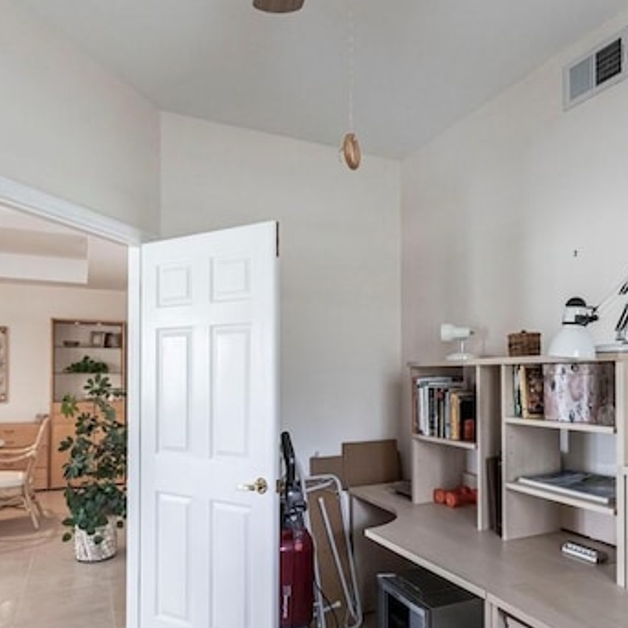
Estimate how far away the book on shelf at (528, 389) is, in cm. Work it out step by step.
Edge pixels: (528, 365), (528, 419)
True size: about 20.9 cm
Size in the image = 419 - 365 = 54 px
Focal length: about 510 px
Depth = focal length * true size / size in the image = 510 * 20.9 / 54 = 197.4 cm
